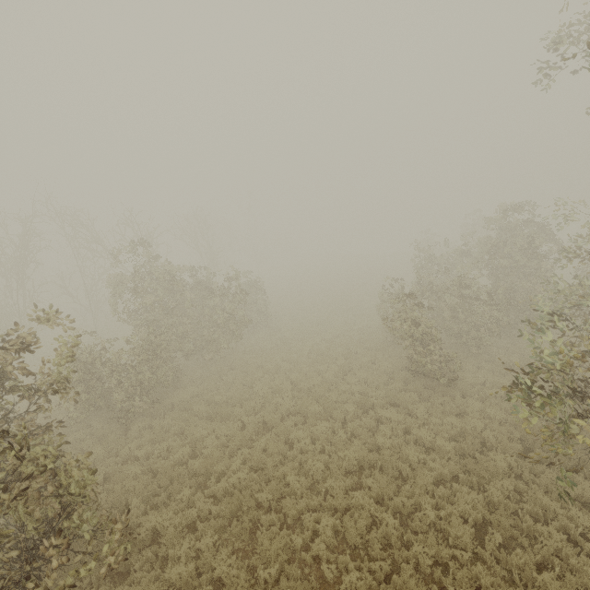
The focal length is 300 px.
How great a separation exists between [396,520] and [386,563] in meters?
0.93

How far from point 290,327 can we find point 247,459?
12.8 m

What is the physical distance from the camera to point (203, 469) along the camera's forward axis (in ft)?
32.5

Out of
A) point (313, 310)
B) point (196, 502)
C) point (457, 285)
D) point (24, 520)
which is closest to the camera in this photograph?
point (24, 520)

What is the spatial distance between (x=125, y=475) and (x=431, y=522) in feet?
31.3

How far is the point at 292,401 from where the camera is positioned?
13.9 m

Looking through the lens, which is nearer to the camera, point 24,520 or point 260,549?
point 24,520

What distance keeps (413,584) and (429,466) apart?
367 centimetres

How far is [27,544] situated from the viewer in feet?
19.1

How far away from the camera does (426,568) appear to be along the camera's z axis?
6.73 metres

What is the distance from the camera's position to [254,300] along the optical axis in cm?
2384

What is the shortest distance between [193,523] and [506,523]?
8193mm

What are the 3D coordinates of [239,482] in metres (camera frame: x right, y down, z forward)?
(-1.82, 6.13, 9.64)

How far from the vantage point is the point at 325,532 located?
760cm

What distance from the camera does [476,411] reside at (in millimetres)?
11477

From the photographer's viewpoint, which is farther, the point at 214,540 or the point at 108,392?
the point at 108,392

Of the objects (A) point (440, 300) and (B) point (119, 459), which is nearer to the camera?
(B) point (119, 459)

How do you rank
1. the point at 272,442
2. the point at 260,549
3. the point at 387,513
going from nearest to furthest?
the point at 260,549
the point at 387,513
the point at 272,442

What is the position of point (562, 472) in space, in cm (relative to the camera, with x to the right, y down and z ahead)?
(597, 396, 658)
